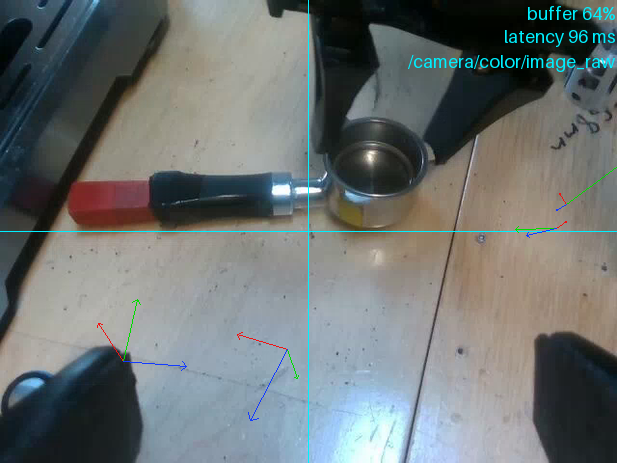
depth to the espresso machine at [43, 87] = 13 inches.
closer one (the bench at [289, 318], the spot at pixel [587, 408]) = The spot at pixel [587, 408].
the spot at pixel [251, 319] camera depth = 13 inches.
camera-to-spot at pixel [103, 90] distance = 15 inches.
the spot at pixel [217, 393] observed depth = 12 inches.
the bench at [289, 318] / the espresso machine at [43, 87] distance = 8 inches.
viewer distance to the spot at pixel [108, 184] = 14 inches.
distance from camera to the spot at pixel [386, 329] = 13 inches.
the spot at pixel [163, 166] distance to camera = 15 inches.
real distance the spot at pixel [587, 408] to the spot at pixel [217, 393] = 9 inches.
